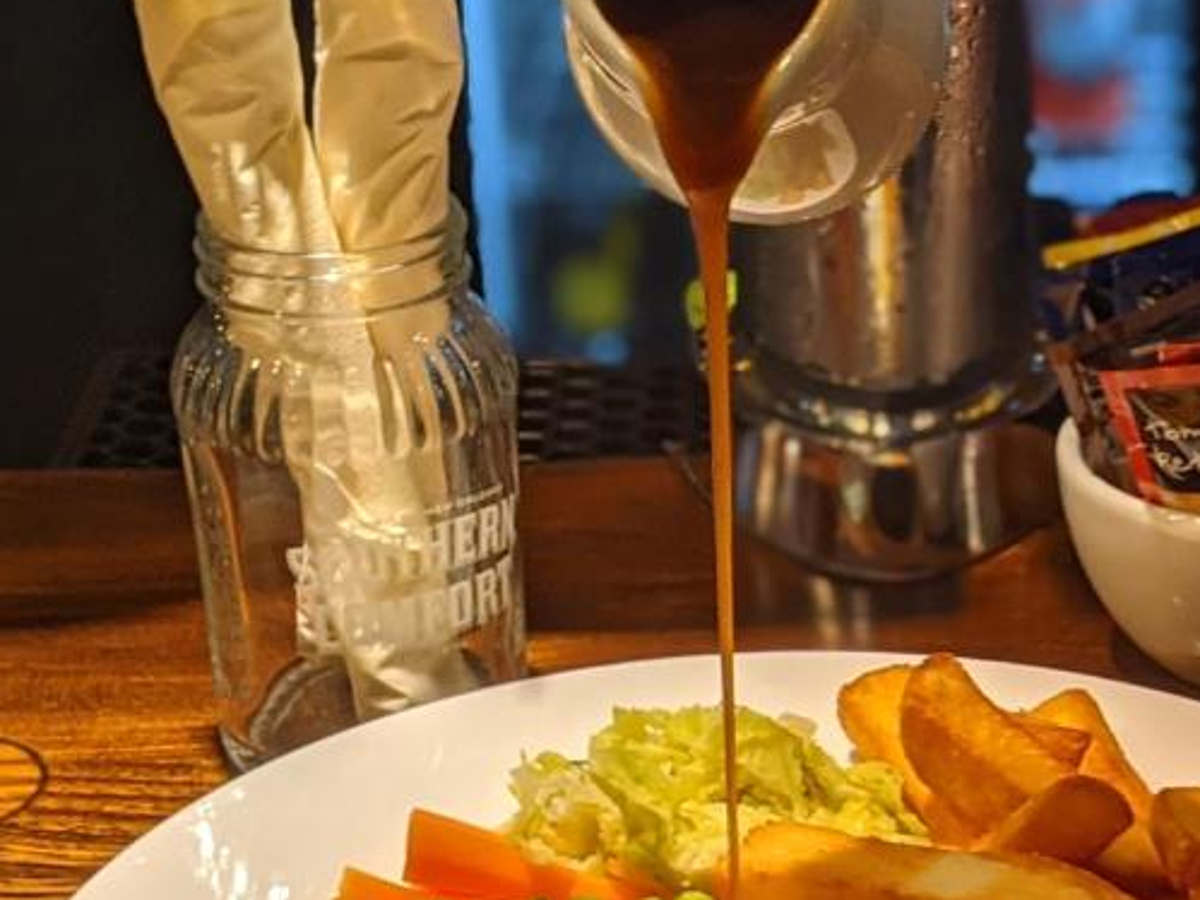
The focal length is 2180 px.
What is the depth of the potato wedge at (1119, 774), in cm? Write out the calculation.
Edges: (1055, 693), (1155, 886)
True size: about 5.0 cm
Size in pixels = sqrt((1155 - 1055)^2 + (886 - 693)^2) = 217 px
Distance = focal length * true size / size in pixels = 2180 * 5.0 / 217 = 50.2 cm
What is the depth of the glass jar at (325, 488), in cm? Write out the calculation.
Edges: (199, 231), (273, 758)
True size: about 13.4 cm
Size in pixels = sqrt((273 - 199)^2 + (758 - 231)^2) = 532 px
Distance = focal length * true size / size in pixels = 2180 * 13.4 / 532 = 54.9 cm
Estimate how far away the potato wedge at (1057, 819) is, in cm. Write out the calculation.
Edges: (981, 847), (1132, 811)
True size: about 3.3 cm
Size in pixels = sqrt((1132 - 981)^2 + (847 - 811)^2) = 155 px
Distance = focal length * true size / size in pixels = 2180 * 3.3 / 155 = 46.4 cm
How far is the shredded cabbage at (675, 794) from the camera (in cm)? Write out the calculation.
Edges: (509, 829), (914, 813)
True size: about 9.6 cm
Size in pixels = sqrt((914 - 509)^2 + (829 - 813)^2) = 405 px
Distance = focal length * true size / size in pixels = 2180 * 9.6 / 405 = 51.7 cm
